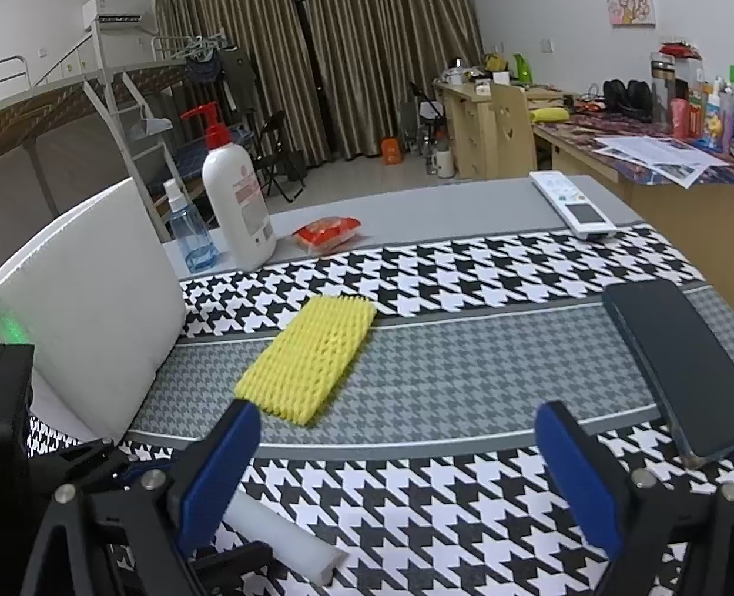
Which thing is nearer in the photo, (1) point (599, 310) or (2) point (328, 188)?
(1) point (599, 310)

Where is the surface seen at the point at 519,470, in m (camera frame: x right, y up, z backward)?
(0.079, -0.091, -0.162)

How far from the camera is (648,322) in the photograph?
0.197 meters

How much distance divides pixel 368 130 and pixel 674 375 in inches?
147.07

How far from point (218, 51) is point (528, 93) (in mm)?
2520

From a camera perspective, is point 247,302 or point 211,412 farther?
point 247,302

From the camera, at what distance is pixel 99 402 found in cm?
21.5

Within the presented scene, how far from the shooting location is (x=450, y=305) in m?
0.283

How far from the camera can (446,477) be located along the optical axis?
0.559 ft

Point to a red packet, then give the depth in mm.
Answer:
(329, 233), 387 mm

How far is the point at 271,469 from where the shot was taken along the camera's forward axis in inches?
7.69

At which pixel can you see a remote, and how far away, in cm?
(573, 203), 35.0 cm

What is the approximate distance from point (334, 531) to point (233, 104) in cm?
371.3

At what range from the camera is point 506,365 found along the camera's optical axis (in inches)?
8.70

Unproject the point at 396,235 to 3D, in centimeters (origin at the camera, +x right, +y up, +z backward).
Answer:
(3.3, 7.0, -39.8)

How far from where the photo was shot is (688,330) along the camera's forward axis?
18.0 centimetres

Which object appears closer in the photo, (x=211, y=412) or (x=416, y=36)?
(x=211, y=412)

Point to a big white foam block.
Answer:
[84, 315]

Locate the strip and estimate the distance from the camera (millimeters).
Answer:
(285, 538), 150 millimeters

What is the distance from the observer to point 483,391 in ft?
0.689

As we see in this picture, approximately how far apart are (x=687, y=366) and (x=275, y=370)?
0.928ft

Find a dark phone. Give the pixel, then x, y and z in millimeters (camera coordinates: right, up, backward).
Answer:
(684,368), at (201, -45, -159)

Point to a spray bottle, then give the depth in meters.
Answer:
[191, 233], 0.423 meters
